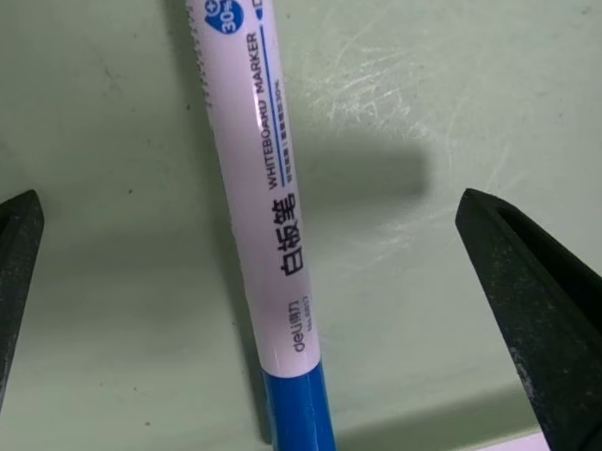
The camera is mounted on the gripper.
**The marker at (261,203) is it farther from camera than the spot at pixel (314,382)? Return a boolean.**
false

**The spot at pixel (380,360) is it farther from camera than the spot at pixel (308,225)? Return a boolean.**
true

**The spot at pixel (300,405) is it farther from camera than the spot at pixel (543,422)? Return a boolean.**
true

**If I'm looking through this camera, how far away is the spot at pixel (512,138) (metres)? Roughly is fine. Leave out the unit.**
0.14

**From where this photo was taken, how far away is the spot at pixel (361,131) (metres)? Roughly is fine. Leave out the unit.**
0.13

